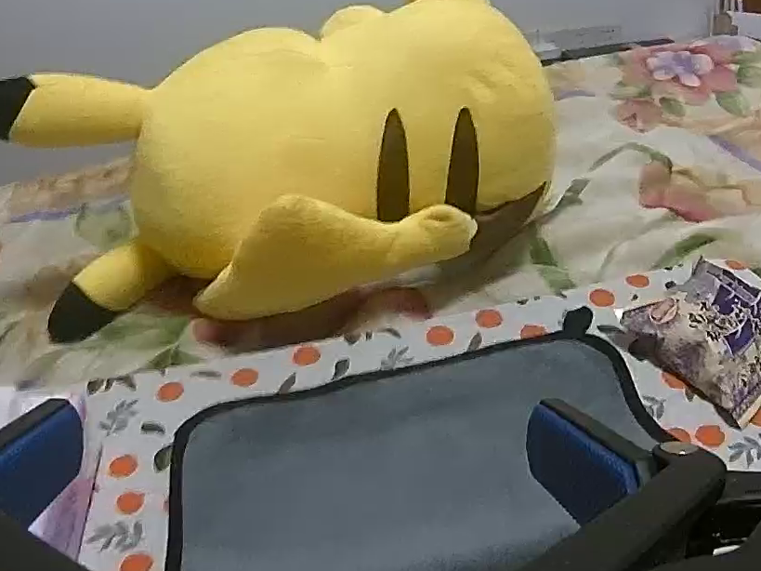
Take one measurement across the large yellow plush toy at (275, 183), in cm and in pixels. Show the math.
Real size ≈ 25.2 cm
Edge pixels: (237, 34), (309, 314)
Size in pixels = √((309 - 237)² + (314 - 34)²) = 289 px
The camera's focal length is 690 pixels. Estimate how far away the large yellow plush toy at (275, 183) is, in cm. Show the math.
Distance from the camera = focal length · real size / size in pixels = 690 · 25.2 / 289 = 60.2 cm
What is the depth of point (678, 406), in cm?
41.1
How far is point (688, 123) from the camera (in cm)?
79.7
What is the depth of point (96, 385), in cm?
53.0
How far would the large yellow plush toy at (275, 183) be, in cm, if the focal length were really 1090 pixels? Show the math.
Distance from the camera = focal length · real size / size in pixels = 1090 · 25.2 / 289 = 95.0 cm
